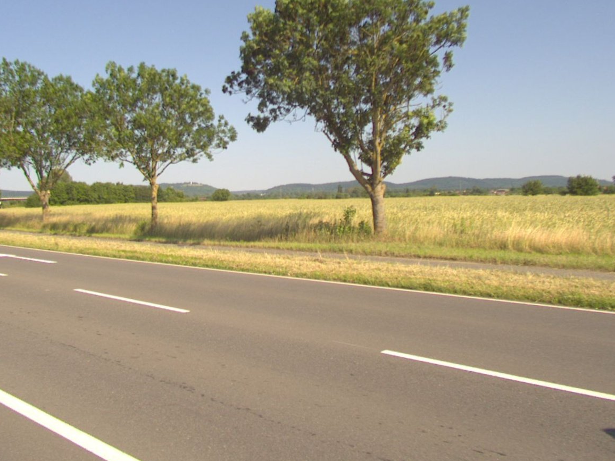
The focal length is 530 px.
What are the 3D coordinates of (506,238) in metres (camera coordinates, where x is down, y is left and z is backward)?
(0.22, -6.33, -18.20)

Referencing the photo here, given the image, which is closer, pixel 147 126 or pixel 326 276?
pixel 326 276

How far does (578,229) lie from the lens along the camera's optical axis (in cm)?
1708

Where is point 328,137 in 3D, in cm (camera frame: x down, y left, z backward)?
(-373, -82, -2201)

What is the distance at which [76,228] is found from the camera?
110ft

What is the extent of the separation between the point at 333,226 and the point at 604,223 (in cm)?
967

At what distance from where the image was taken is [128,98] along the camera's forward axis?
2598 centimetres

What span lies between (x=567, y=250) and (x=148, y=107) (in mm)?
22298

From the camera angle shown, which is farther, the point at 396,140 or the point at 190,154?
the point at 190,154

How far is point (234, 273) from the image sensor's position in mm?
12016

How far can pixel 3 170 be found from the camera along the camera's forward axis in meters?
50.2

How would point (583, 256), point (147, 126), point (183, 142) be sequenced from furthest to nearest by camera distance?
1. point (183, 142)
2. point (147, 126)
3. point (583, 256)

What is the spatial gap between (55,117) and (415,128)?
2575 centimetres

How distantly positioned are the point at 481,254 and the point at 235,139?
16731mm

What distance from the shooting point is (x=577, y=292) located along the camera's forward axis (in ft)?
29.6

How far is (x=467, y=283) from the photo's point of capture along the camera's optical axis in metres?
10.2

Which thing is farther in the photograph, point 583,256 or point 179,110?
point 179,110

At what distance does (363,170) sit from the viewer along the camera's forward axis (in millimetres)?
21033

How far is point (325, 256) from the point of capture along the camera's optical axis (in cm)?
1796

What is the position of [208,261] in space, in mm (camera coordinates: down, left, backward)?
(816, 2624, -13954)

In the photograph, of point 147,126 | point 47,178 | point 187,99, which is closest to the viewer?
point 147,126

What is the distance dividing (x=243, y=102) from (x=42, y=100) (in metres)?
22.9

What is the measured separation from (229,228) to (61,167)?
17974 millimetres
